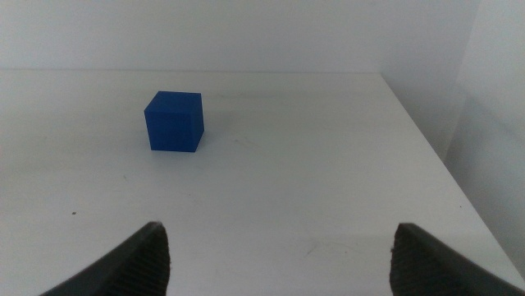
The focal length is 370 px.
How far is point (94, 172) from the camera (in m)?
0.398
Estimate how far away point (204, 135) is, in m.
0.465
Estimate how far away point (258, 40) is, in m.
0.615
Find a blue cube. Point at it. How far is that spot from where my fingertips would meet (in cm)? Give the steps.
Where the fingertips would meet: pixel (283, 246), depth ≈ 11.9 cm
Blue cube: pixel (174, 109), depth ≈ 40.5 cm
Forward = object depth - fingertip depth = 40.5 - 11.9 = 28.6 cm
Right of the fingertips ≈ -10.3 cm
Down from the fingertips ≈ -7.2 cm
Straight-line distance = sqrt(forward^2 + right^2 + down^2) = sqrt(28.6^2 + (-10.3)^2 + (-7.2)^2) = 31.2 cm
